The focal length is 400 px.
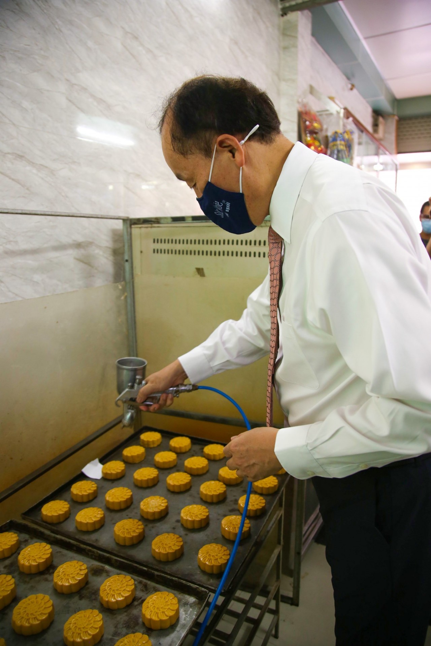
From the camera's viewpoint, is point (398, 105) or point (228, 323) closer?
point (228, 323)

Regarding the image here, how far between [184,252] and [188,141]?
2.58ft

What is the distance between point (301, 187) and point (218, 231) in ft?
2.48

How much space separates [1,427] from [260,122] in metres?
1.17

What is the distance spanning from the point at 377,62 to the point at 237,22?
2554 mm

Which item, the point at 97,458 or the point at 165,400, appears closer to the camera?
the point at 165,400

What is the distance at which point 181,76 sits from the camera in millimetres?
2014

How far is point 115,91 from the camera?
1.63 meters

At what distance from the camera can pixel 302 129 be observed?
2.91 meters

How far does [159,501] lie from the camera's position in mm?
1161

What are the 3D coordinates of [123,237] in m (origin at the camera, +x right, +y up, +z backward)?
(-0.40, 0.37, -1.76)

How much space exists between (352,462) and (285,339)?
28cm

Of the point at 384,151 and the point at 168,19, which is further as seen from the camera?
the point at 384,151

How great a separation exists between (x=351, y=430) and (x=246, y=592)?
1363 millimetres

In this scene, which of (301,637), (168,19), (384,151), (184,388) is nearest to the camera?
(184,388)

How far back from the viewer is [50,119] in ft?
4.46

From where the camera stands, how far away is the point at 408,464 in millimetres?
832

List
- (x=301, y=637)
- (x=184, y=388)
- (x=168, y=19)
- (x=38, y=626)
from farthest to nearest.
(x=168, y=19), (x=301, y=637), (x=184, y=388), (x=38, y=626)

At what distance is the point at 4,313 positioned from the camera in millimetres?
1273

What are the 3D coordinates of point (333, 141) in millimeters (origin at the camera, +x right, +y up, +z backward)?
(933, 1434, -3199)

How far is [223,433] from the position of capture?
172 centimetres

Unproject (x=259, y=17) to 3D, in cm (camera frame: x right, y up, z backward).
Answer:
(29, 197, -262)

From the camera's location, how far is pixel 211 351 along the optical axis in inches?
50.9
